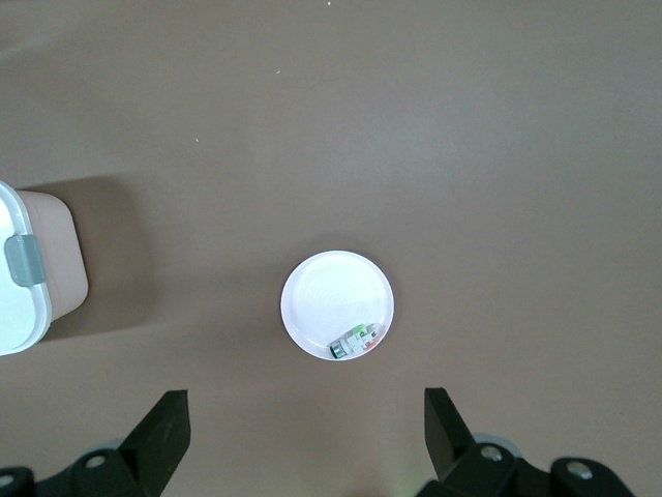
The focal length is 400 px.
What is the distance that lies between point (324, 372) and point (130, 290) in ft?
1.17

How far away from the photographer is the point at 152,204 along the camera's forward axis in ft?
2.15

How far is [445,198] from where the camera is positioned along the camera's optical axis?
25.57 inches

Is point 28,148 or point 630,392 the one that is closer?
point 28,148

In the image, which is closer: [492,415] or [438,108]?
[438,108]

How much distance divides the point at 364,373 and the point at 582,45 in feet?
2.07

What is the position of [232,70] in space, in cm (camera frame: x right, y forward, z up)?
(-16.0, 62.8, 28.3)

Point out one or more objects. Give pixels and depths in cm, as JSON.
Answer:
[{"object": "pink plate", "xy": [316, 290], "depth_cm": 66.3}, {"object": "box", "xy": [21, 280], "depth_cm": 50.7}]

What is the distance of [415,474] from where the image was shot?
708mm

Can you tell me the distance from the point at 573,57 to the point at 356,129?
357 millimetres

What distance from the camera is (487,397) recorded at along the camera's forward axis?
689 mm

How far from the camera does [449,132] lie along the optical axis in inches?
25.08

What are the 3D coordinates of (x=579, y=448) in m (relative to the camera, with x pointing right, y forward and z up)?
(0.433, 0.699, -0.349)

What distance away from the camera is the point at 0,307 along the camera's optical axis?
1.698 ft

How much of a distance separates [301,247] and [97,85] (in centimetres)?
41.4

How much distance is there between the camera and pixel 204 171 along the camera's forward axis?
2.124 ft

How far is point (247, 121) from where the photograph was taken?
25.09 inches
